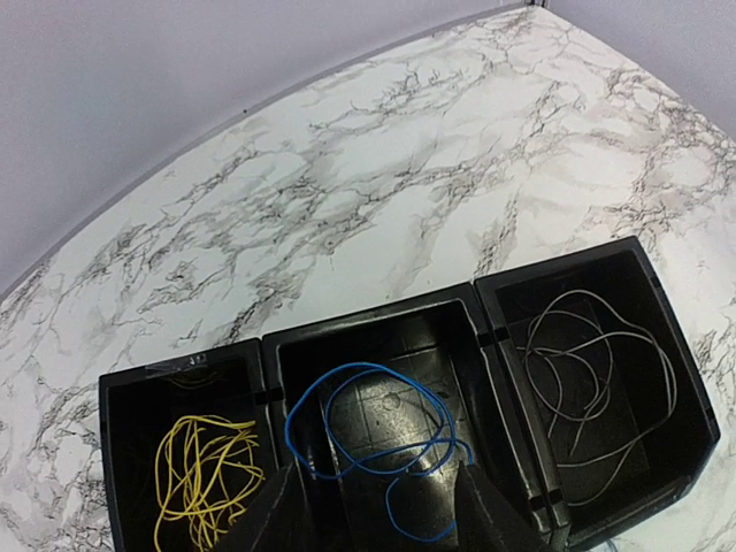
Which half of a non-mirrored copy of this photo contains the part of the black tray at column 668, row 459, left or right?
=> Right.
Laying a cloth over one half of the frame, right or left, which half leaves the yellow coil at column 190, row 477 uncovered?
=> Right.
